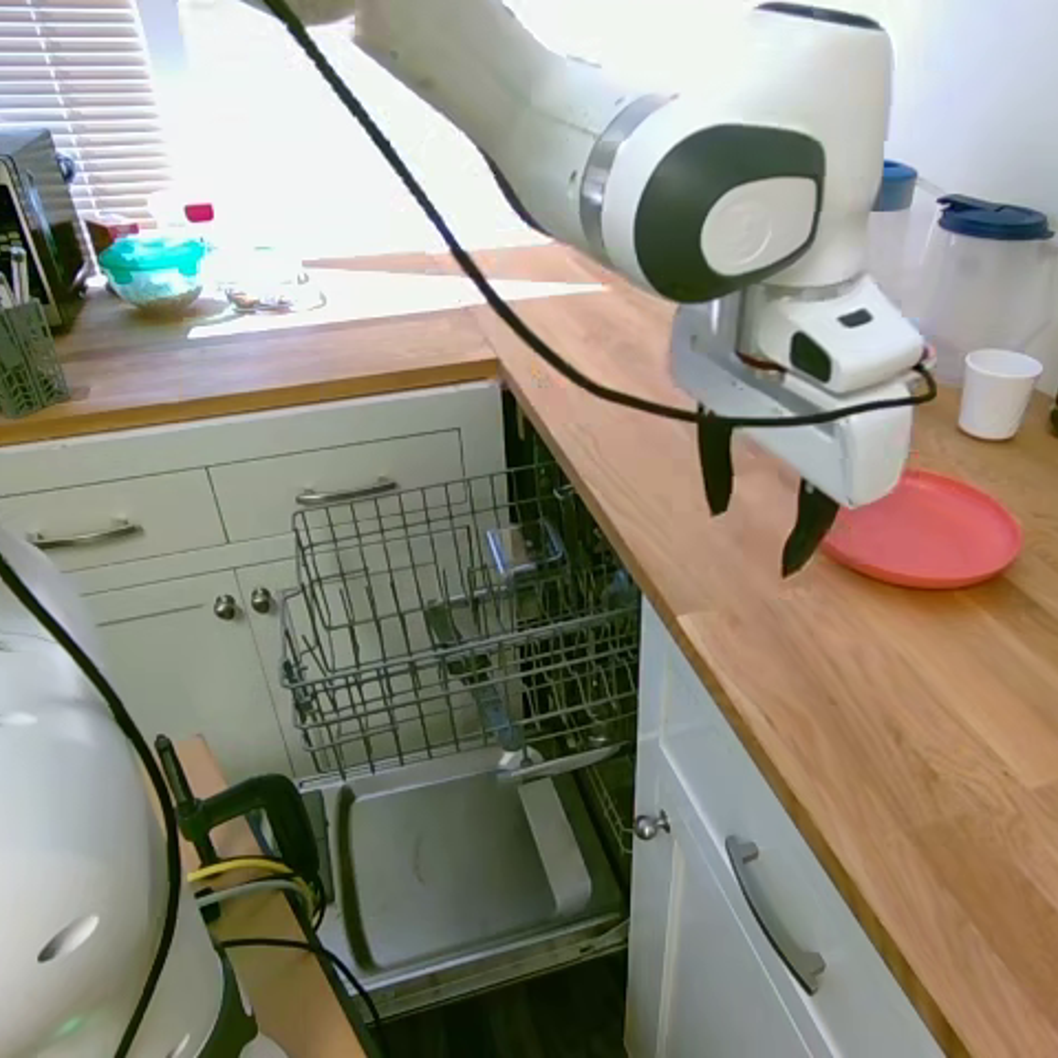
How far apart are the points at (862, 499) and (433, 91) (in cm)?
31.9
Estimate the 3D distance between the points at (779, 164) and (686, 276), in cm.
6.4
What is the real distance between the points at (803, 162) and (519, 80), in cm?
15.0
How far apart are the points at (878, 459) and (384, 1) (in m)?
0.34
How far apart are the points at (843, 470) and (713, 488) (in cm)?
15.7
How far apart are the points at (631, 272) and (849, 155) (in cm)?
12.6
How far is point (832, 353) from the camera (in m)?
0.46
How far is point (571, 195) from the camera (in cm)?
43.1
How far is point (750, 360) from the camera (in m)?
0.53
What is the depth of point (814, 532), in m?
0.58
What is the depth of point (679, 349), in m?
0.61
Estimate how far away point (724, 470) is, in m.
0.64
